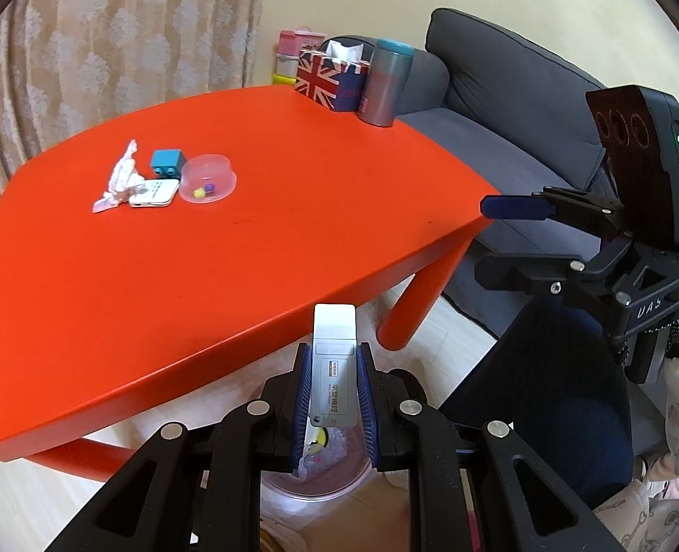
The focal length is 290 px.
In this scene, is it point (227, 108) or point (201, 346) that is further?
point (227, 108)

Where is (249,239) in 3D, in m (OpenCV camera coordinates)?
(-0.072, -0.030, 0.221)

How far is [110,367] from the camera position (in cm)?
13.1

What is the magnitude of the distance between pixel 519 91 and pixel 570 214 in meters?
0.926

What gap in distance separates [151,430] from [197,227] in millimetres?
523

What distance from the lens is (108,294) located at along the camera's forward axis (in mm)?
161

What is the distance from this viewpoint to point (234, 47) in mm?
959

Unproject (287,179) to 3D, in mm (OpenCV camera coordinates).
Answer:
(-54, -101, 284)

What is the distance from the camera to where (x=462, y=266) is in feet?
2.438

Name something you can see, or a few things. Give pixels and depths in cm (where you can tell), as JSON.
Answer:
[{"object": "Union Jack tissue box", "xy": [325, 83], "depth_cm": 43.3}, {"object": "crumpled tissue", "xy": [120, 180], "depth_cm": 19.8}, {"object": "pink container", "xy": [291, 43], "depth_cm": 110.4}, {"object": "white bank token stick", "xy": [334, 363], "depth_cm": 11.8}, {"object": "blue block", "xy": [169, 161], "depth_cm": 23.0}, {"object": "clear dome lid", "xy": [208, 177]}]

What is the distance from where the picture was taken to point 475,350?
75.9 cm

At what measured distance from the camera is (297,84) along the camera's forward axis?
506 mm

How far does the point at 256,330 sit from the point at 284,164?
207 mm

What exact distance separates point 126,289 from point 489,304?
0.838 metres

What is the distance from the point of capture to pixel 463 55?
0.730m

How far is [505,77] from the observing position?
68.7 cm

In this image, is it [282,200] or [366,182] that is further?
[366,182]

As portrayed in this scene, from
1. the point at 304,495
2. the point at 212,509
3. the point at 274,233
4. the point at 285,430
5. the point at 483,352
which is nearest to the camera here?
the point at 212,509
